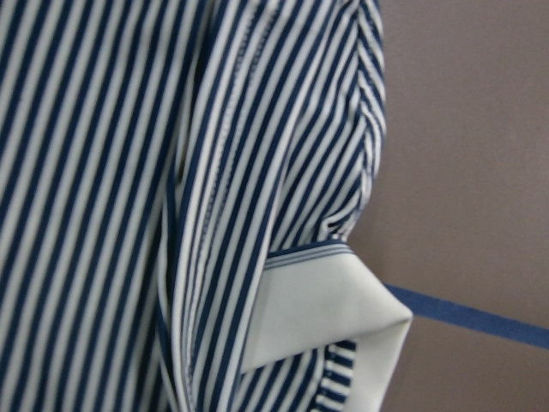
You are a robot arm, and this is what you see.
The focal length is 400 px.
(1) Say the depth of the folded cream collar @ (317, 318). (in centimetres)
Solution: 15.3 cm
(2) How much distance separates the camera from point (330, 267), in centimetres?
Solution: 15.3 cm
(3) So how far away from us is point (121, 304) in this picture, in centimetres?
Solution: 14.1 cm
(4) Looking at this photo, is point (349, 80) or point (143, 67) farther from where the picture was taken?
Solution: point (349, 80)
